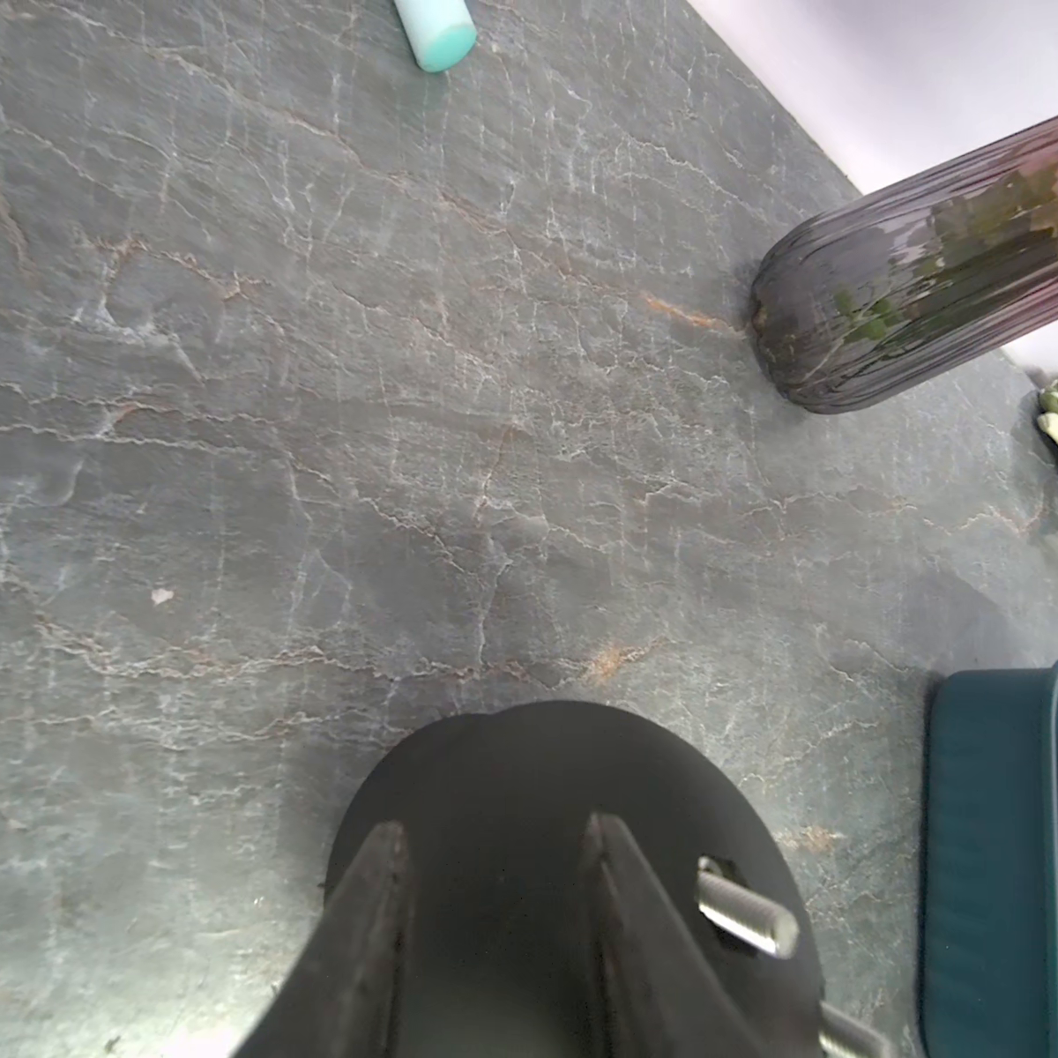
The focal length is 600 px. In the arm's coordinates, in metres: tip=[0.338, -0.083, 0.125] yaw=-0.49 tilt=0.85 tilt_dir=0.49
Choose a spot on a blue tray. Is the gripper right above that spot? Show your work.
Blue tray: pixel (1039, 920)
Going straight down, the gripper lands at: (300, 759)
Offset right in the picture ≈ 0.350 m
Offset up in the picture ≈ -0.092 m
Picture right, in the arm's axes = (cos(yaw), sin(yaw)) = (cos(-0.49), sin(-0.49)) = (0.882, -0.471)
Picture up, in the arm's axes = (-sin(yaw), cos(yaw)) = (0.471, 0.882)
Move = offset right × picture right + offset up × picture up = 0.350 × (0.882, -0.471) + (-0.092) × (0.471, 0.882) = (0.265, -0.246) m
New position = tip + move = (0.338, -0.083) + (0.265, -0.246) = (0.603, -0.329) m
Distance to move = √(0.265² + (-0.246)²) = 0.362 m
Lined up (within 0.02 m)? 0.362 ≥ 0.02, so no
